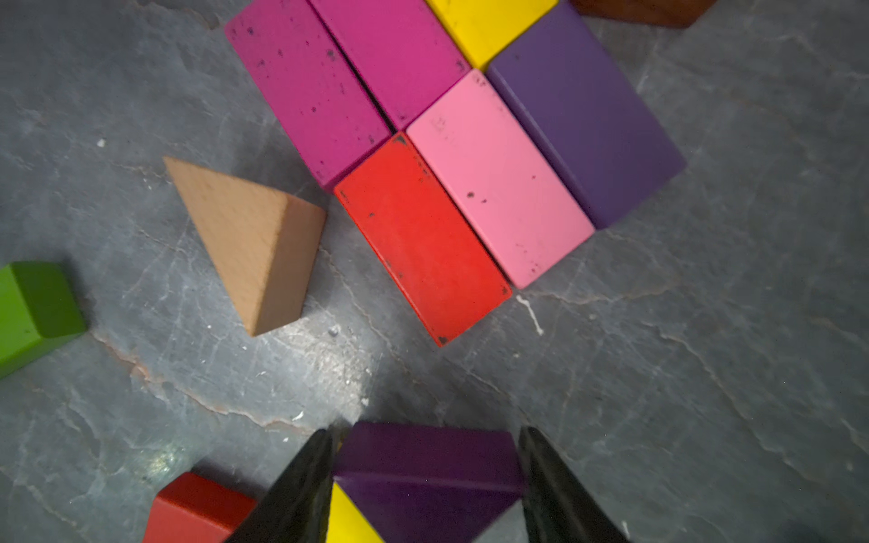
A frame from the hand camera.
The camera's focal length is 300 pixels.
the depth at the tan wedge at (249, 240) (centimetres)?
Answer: 8.7 cm
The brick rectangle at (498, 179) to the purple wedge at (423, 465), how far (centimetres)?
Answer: 8.4 cm
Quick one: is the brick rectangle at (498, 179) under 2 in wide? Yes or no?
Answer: yes
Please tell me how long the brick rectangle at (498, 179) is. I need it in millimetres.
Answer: 60 mm
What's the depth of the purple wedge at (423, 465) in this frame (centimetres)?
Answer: 9.1 cm
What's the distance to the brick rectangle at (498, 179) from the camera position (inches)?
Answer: 3.7 in
